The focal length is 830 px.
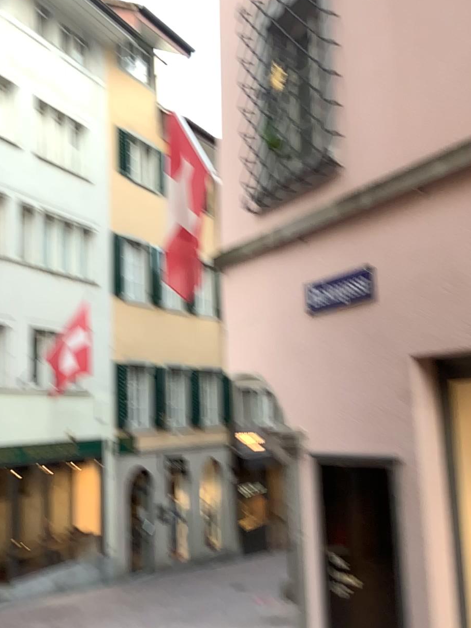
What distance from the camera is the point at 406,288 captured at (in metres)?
4.80

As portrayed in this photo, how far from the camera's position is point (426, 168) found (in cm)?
459

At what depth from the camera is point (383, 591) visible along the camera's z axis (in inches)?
199

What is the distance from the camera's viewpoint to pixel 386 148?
4.97 meters

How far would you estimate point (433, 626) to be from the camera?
15.0 feet
